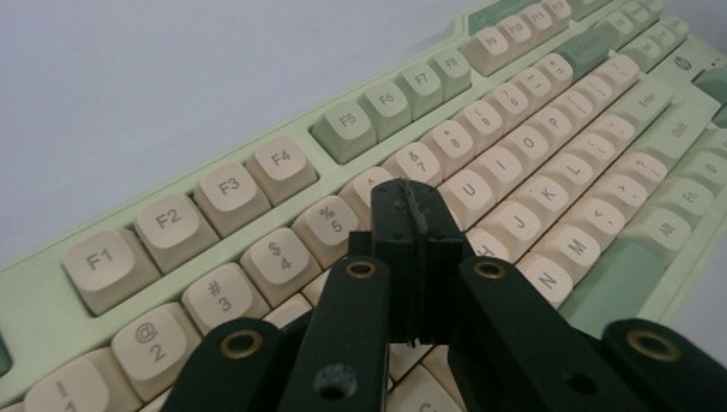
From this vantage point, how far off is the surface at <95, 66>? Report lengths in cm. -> Approx. 18.4cm
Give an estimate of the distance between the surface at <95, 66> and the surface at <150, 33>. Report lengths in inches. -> Approx. 1.4in
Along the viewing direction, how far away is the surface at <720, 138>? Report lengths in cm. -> Approx. 16.2cm
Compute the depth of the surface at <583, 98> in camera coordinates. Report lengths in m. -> Approx. 0.163m
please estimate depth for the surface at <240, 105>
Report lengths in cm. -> Approx. 18.1cm
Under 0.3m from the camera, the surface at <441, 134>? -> Yep
